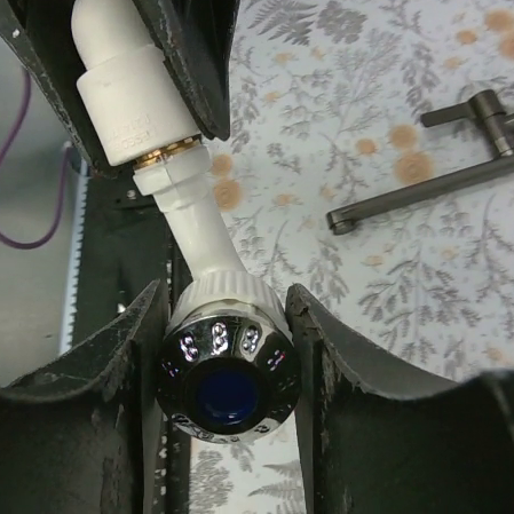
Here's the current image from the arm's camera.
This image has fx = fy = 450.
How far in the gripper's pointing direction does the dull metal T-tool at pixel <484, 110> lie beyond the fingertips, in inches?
11.4 in.
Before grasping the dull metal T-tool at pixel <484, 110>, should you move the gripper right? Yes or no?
Yes.
